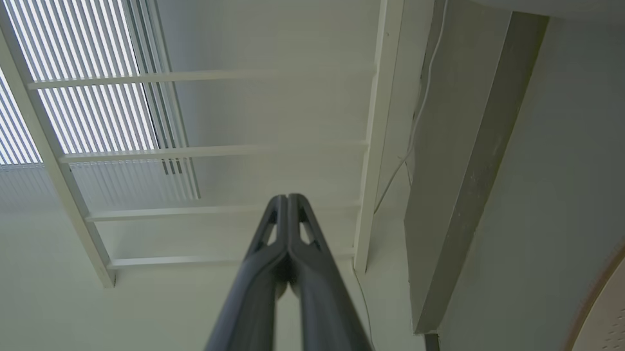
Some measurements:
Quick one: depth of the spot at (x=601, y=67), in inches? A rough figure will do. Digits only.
19
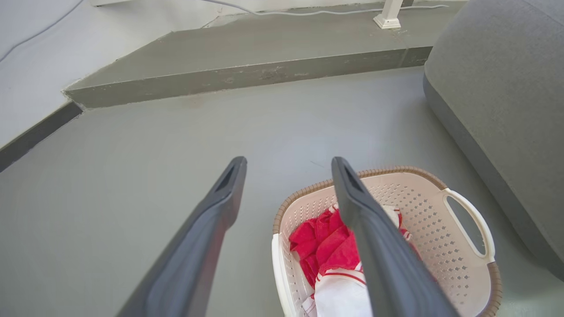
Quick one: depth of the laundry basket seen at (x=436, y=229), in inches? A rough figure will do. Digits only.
14
